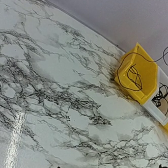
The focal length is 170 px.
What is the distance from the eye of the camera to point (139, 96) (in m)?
0.491

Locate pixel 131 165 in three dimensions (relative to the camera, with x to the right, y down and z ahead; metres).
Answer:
(0.116, 0.208, 0.390)

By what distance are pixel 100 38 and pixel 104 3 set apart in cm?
12.2

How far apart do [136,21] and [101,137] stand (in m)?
0.414

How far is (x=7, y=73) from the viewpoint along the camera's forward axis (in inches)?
12.69

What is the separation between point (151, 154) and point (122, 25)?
446 mm

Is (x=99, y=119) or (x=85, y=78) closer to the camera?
(x=99, y=119)

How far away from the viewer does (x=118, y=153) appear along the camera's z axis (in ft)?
1.268

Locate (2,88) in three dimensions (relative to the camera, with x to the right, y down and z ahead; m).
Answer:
(-0.155, 0.007, 0.302)

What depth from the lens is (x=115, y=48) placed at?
60.8 cm

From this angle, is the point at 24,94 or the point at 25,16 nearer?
the point at 24,94

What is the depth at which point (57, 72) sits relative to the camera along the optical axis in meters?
0.400

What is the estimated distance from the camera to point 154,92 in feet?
1.606

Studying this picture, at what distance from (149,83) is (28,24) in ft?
1.321

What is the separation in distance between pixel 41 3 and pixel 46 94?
11.94 inches

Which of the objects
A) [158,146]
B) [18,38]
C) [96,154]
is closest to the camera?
[96,154]

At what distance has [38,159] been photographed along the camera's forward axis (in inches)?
10.97

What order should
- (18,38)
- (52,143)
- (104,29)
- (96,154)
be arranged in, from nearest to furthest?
(52,143) < (96,154) < (18,38) < (104,29)

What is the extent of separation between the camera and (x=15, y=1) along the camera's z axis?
42.0 cm

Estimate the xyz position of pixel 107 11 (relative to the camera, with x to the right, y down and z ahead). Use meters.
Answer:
(0.073, -0.247, 0.547)

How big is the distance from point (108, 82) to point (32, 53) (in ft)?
0.758

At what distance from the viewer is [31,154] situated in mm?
275
